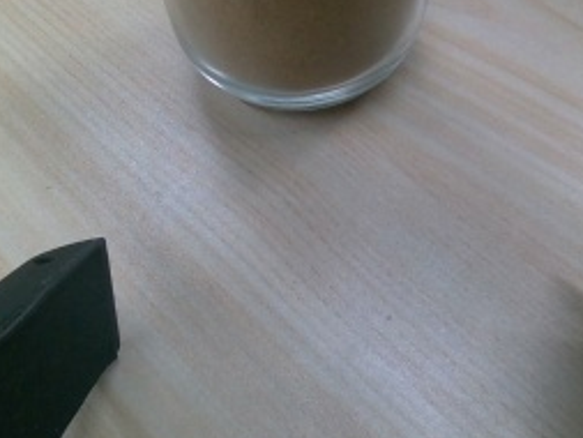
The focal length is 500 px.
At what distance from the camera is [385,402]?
123 millimetres

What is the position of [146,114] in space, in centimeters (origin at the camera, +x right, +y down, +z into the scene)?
(-4.8, -3.5, 17.0)

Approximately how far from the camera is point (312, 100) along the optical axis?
15.8 centimetres

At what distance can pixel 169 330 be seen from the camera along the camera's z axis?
0.441ft

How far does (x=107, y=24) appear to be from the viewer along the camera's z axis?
0.191 meters

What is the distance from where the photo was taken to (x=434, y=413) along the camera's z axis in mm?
121

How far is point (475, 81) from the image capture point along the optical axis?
0.556ft

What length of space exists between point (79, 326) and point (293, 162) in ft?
0.288

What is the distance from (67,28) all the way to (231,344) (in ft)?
0.451

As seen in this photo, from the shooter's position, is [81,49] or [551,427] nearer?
[551,427]

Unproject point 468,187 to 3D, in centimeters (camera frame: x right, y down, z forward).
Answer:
(5.4, -0.9, 15.0)

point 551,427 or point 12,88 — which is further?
point 12,88

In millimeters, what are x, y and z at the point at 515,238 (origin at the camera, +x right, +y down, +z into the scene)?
(65, 6, 142)

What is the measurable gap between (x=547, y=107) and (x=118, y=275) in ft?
0.476

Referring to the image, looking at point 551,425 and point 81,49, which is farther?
point 81,49

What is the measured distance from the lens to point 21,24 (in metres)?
0.193

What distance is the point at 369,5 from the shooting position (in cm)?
13.5

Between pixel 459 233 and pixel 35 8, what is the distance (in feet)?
0.585

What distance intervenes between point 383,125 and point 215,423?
0.335ft

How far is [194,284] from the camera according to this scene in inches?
5.53

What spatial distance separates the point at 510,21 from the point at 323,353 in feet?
0.460
